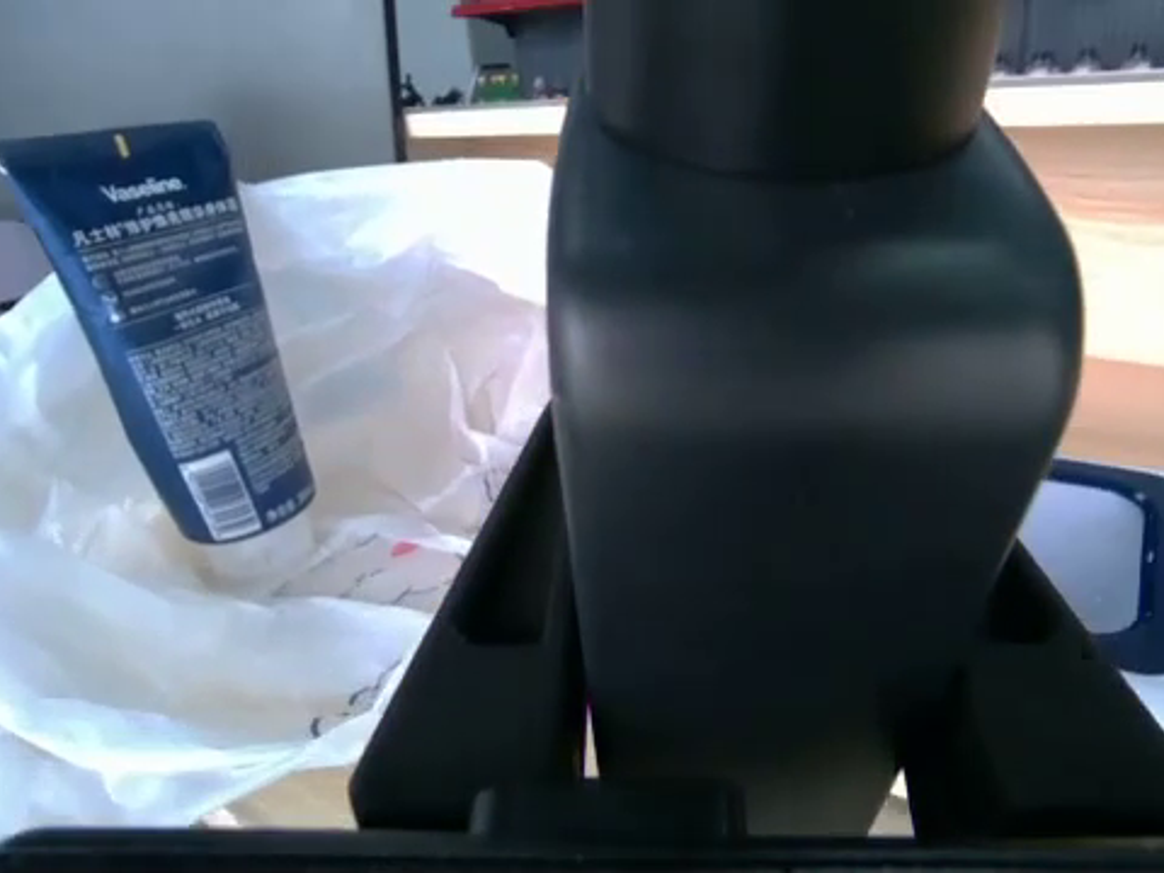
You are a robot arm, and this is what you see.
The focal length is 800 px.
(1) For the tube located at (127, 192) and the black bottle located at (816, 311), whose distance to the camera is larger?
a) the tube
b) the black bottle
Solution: a) the tube
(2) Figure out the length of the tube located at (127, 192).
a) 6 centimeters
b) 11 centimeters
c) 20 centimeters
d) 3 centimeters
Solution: c) 20 centimeters
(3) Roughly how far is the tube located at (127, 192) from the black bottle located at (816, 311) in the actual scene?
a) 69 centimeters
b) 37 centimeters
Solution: b) 37 centimeters
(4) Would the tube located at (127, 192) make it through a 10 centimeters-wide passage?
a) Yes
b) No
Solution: a) Yes
